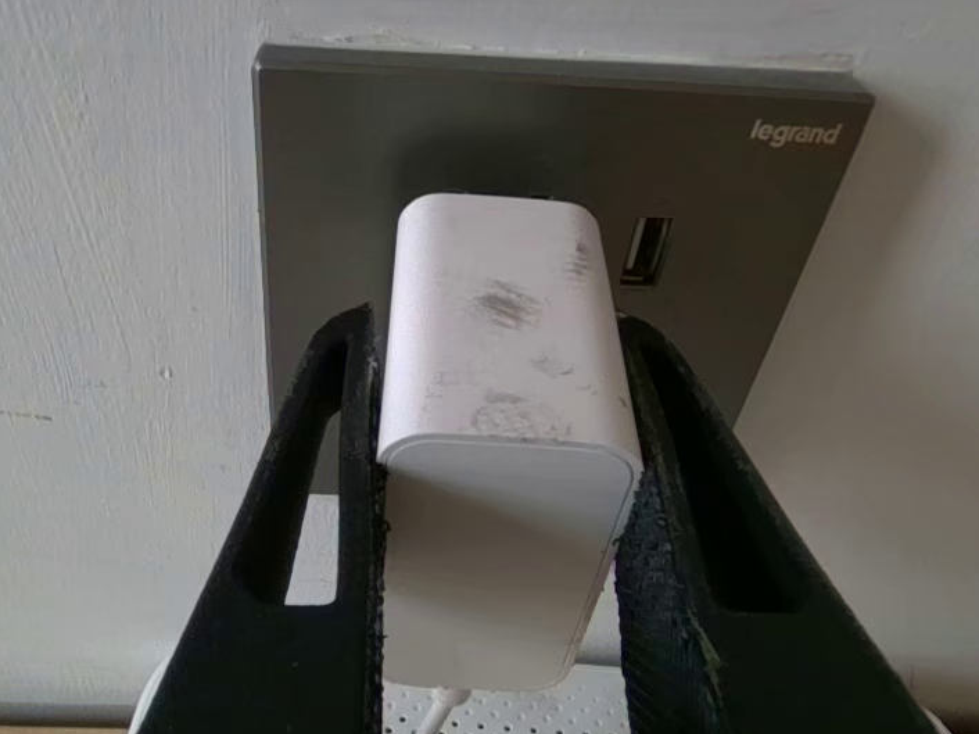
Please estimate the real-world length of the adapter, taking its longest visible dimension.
2.9 inches
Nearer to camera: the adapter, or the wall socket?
the adapter
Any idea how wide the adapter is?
1.1 inches
